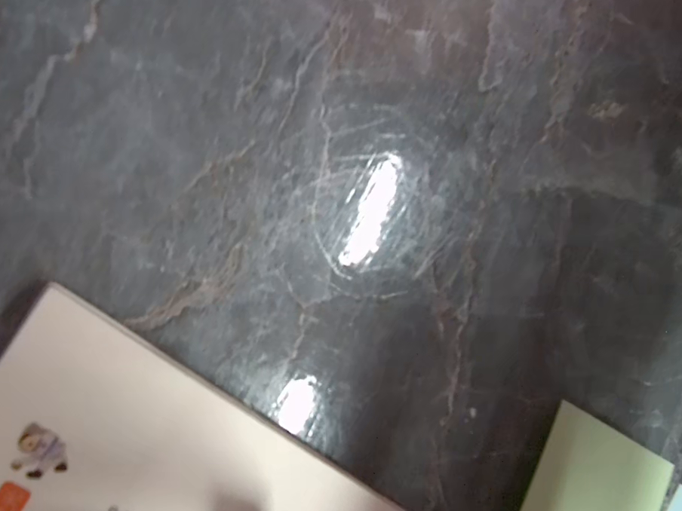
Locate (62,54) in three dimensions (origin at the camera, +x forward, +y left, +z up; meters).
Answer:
(0.079, 0.047, 0.032)

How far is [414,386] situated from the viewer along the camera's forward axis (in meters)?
0.121

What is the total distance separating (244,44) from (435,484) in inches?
3.98

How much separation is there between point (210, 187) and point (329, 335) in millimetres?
38

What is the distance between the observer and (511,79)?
0.129 m

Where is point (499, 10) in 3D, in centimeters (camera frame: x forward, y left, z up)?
(12.6, -3.3, 5.0)

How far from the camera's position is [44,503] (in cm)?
7.8

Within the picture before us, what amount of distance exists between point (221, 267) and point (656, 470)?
0.141 meters

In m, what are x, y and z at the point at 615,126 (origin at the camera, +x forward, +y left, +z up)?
(0.146, -0.065, 0.029)

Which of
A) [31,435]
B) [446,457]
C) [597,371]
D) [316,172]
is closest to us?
[31,435]

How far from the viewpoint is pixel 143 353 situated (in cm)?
8.5

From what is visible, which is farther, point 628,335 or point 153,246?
point 628,335

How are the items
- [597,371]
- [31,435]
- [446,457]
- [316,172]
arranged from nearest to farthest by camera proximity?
[31,435] → [316,172] → [446,457] → [597,371]

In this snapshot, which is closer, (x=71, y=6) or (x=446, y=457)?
(x=71, y=6)

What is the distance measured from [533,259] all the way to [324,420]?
2.51 inches

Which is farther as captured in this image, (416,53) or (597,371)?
(597,371)

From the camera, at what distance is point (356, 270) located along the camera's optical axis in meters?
0.111

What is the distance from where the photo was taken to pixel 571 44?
0.450 ft

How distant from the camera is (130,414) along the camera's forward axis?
0.085 meters

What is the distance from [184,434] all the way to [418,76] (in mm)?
84

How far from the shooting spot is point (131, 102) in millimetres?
85

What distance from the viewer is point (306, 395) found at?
10.6cm

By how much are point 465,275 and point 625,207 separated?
5.2 centimetres
